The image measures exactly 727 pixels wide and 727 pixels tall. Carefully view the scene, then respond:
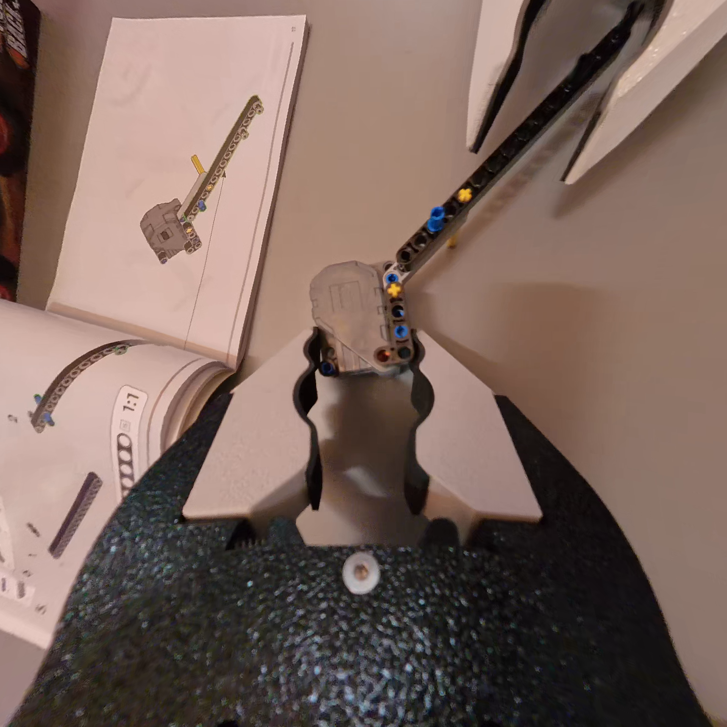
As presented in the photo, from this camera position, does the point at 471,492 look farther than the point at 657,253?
No

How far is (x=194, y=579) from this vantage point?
0.049m

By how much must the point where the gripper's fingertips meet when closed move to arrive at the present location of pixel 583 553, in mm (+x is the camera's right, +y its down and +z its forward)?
(41, 50, -96)

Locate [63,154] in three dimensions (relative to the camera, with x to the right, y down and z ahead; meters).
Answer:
(-0.187, -0.131, 0.190)

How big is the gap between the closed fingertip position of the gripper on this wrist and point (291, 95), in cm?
13.9

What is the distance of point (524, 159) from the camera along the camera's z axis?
0.151m

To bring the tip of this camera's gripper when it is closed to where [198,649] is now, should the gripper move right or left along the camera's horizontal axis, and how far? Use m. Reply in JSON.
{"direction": "left", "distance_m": 0.023}

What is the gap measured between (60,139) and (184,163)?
91 millimetres

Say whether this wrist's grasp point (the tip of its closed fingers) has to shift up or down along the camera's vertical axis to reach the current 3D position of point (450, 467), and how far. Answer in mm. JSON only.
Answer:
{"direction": "down", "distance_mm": 39}

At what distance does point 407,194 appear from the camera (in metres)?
0.159

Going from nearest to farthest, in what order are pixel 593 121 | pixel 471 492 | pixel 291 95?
pixel 471 492, pixel 593 121, pixel 291 95

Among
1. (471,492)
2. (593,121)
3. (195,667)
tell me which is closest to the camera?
(195,667)

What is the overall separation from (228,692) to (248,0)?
0.958 ft

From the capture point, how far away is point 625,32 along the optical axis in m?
0.110

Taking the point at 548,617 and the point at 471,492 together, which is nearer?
the point at 548,617

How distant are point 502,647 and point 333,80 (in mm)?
235

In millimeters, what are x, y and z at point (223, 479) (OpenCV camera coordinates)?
(-31, 26, 69)

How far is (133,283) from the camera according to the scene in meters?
0.176

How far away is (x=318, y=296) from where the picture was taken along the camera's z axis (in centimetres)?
12.7

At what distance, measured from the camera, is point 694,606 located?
13.1 cm

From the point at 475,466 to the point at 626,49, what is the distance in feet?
0.697

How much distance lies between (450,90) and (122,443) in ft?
0.760

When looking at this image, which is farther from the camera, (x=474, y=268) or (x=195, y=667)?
(x=474, y=268)

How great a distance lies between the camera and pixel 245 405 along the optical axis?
0.090 meters

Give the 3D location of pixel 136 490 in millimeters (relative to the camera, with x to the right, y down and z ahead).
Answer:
(-49, 28, 66)

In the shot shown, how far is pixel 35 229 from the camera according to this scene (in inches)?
7.50

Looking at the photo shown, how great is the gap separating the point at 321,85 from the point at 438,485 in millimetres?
212
